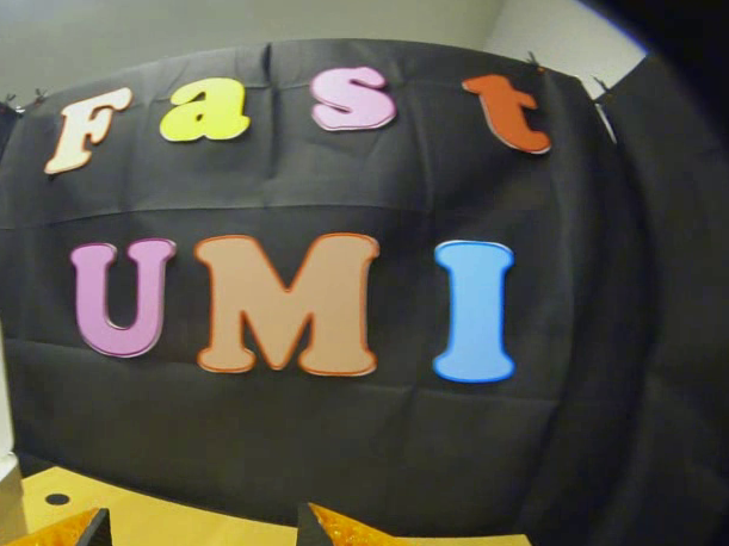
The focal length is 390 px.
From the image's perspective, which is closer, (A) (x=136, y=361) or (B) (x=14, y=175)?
(A) (x=136, y=361)

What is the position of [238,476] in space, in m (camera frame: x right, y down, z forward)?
(-0.222, 0.443, 0.635)

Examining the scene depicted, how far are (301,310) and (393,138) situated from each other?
0.479 meters

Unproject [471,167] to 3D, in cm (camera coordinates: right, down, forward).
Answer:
(25.4, -26.6, 82.5)

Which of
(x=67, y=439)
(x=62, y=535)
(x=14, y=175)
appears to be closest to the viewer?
(x=62, y=535)

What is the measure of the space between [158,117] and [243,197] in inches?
16.52

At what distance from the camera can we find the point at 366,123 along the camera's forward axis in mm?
853

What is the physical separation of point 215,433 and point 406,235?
0.572 meters

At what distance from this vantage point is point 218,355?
695mm

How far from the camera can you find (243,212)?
0.780m

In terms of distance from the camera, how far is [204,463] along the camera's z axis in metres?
0.640

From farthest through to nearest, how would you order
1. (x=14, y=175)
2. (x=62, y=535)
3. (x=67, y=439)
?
(x=14, y=175) > (x=67, y=439) > (x=62, y=535)

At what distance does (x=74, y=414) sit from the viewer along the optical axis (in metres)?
0.660

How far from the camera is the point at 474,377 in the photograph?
68.9 centimetres

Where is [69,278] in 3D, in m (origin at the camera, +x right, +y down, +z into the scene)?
(-0.690, -0.022, 0.756)

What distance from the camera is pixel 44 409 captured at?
2.171 feet

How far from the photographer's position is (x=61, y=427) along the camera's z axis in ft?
2.135

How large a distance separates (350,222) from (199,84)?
648mm

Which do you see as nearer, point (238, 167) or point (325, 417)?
point (325, 417)

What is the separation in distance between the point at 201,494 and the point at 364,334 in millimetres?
494

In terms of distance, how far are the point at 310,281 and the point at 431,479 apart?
47.5 centimetres

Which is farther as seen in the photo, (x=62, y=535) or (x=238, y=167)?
(x=238, y=167)

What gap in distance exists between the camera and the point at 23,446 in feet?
2.064
